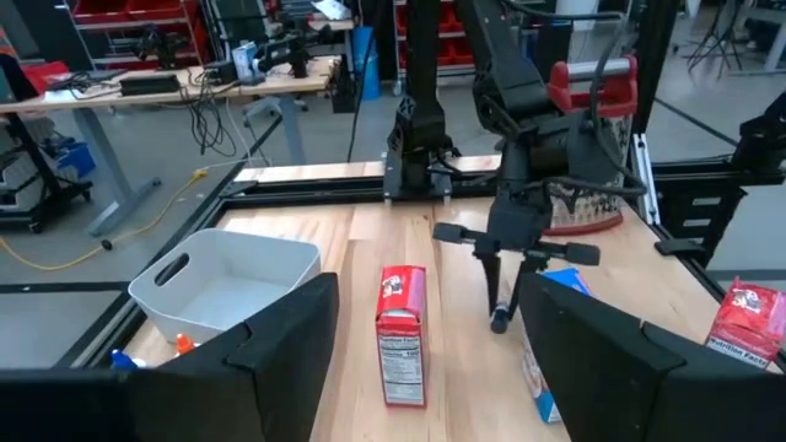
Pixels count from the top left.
**Would you mind estimating how wide the red box is?
1. 0.013 metres 2. 0.008 metres 3. 0.023 metres 4. 0.039 metres**
4.

**Find the depth of the red box.
1. 0.703 metres 2. 0.328 metres 3. 1.503 metres**
2.

**Longest visible extent of the red box?
1. 0.204 metres 2. 0.092 metres 3. 0.137 metres 4. 0.061 metres**
3.

